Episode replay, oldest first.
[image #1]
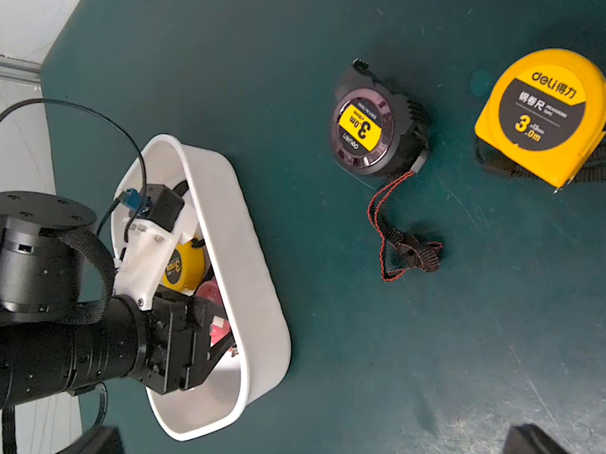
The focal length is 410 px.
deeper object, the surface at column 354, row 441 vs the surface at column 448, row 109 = surface at column 354, row 441
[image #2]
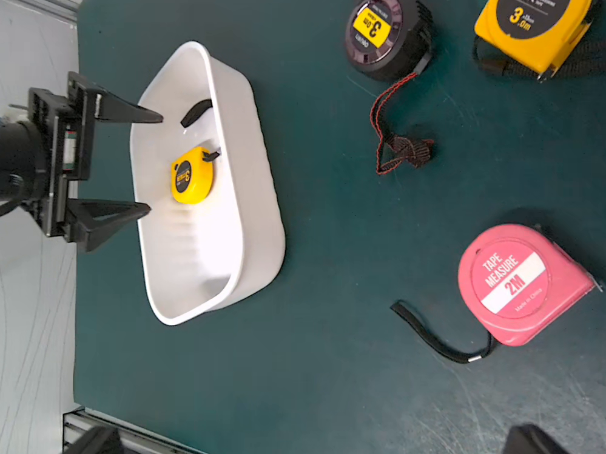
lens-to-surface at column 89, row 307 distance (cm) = 66.9
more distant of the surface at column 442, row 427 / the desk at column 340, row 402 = desk at column 340, row 402
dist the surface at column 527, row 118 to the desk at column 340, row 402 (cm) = 23.7
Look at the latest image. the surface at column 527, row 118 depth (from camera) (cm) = 25.5
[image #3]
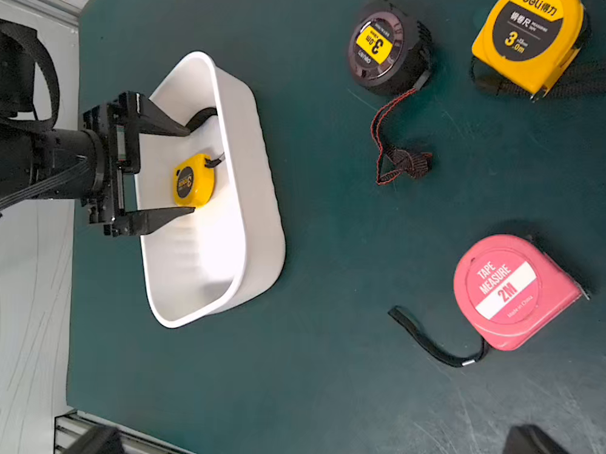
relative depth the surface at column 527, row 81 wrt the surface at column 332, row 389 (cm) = -9.9
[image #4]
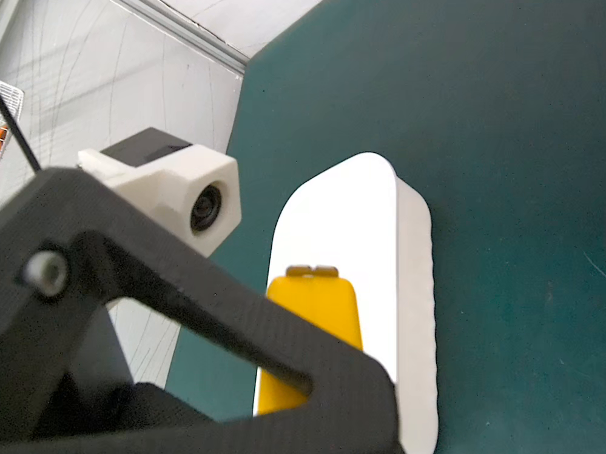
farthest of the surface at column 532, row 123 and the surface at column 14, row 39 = surface at column 14, row 39
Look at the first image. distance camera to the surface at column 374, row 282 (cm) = 30.6
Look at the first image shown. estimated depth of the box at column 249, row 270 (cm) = 35.5
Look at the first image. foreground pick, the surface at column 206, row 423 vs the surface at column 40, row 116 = surface at column 206, row 423
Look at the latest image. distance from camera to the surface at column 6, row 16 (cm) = 60.2
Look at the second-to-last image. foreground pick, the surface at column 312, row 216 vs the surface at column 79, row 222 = surface at column 312, row 216
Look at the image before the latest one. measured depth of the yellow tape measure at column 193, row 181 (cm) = 46.0
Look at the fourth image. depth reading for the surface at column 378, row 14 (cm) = 52.1
